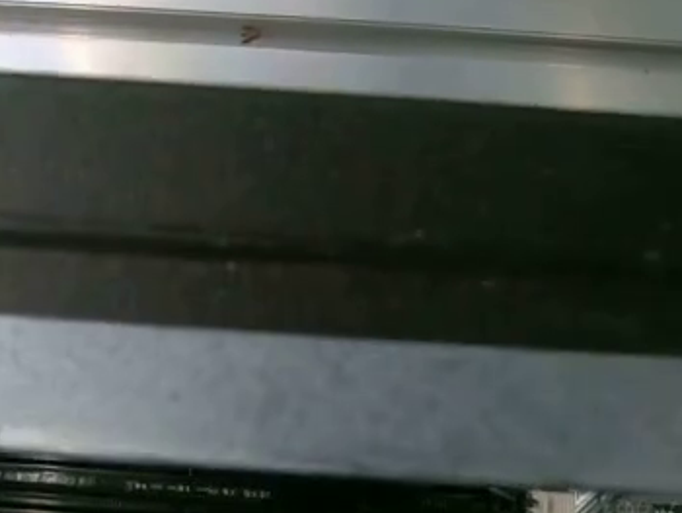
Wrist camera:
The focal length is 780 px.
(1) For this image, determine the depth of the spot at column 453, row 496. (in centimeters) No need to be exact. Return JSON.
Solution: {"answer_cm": 18}
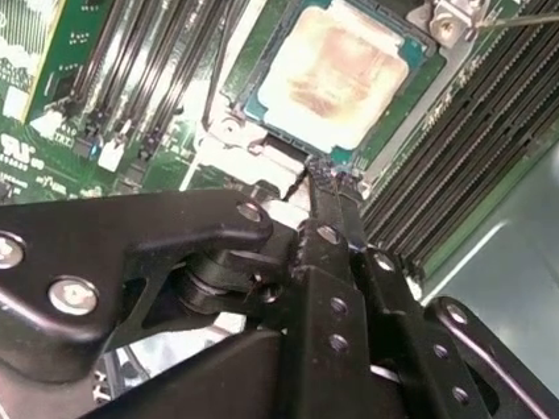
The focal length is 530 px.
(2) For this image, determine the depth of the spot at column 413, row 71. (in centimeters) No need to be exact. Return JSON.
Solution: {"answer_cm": 19}
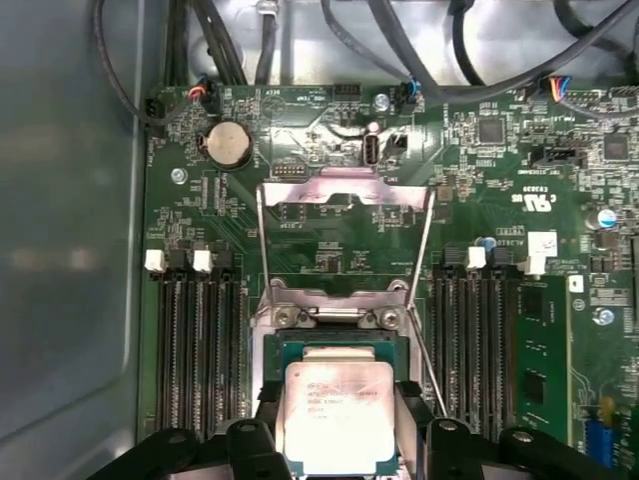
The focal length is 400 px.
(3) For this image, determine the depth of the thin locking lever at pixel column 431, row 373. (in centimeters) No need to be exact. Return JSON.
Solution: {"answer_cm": 18}
